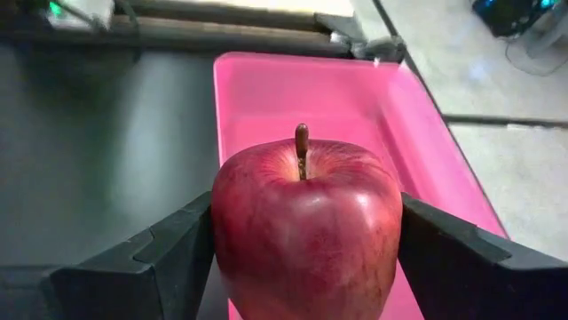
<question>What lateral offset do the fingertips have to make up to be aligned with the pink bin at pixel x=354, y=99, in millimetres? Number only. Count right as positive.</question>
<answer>63</answer>
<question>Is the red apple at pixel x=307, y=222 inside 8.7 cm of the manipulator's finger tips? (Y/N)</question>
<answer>Y.</answer>
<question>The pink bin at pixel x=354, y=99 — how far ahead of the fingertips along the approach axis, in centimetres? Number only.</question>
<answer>20.6</answer>
